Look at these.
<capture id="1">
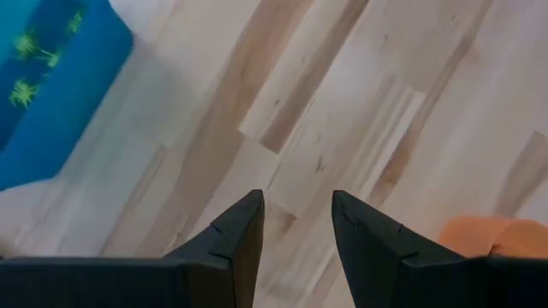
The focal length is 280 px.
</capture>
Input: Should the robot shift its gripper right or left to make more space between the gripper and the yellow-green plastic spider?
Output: right
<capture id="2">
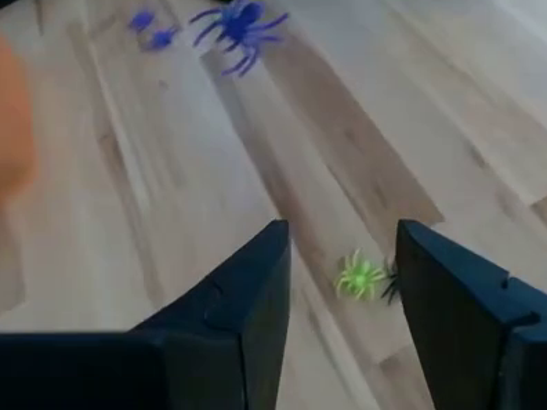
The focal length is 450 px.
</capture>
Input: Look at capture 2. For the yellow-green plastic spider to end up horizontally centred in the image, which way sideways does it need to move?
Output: left
